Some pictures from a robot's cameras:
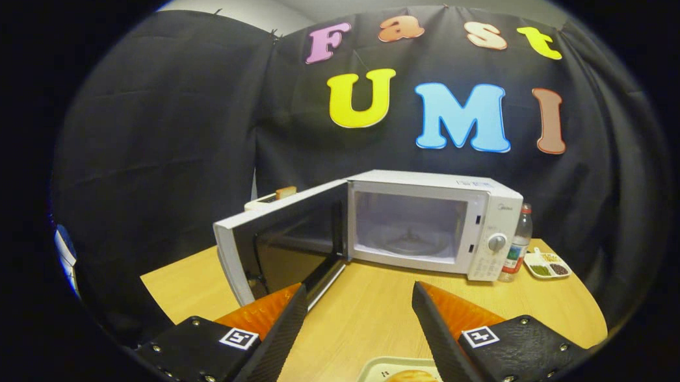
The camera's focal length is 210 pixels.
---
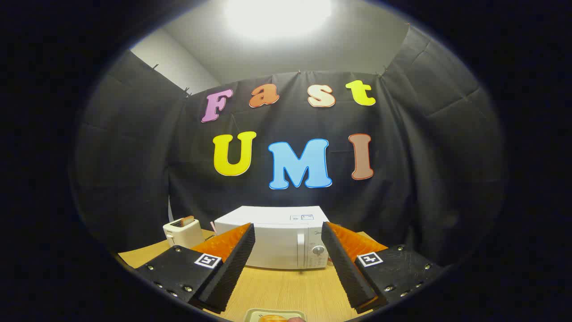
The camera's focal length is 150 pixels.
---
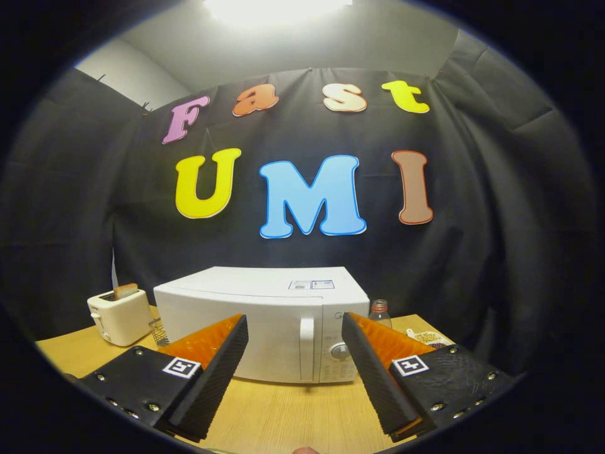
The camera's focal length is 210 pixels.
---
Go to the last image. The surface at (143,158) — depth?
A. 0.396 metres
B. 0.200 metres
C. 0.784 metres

C. 0.784 metres

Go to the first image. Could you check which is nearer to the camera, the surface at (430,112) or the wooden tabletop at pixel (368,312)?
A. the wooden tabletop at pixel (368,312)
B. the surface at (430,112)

A. the wooden tabletop at pixel (368,312)

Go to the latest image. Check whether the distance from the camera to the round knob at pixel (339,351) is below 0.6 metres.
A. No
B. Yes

B. Yes

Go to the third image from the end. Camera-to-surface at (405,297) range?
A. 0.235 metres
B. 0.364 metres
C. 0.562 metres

B. 0.364 metres

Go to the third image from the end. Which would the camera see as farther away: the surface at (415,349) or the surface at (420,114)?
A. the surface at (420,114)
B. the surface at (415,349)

A. the surface at (420,114)

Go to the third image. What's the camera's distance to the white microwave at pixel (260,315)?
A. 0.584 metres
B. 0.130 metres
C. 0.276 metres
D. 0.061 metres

C. 0.276 metres

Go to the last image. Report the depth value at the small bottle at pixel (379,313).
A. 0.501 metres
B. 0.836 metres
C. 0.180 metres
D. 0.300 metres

D. 0.300 metres

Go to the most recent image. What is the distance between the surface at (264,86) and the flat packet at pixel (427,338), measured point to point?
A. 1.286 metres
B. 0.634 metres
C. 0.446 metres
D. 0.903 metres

A. 1.286 metres

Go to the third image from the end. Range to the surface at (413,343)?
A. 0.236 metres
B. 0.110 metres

A. 0.236 metres

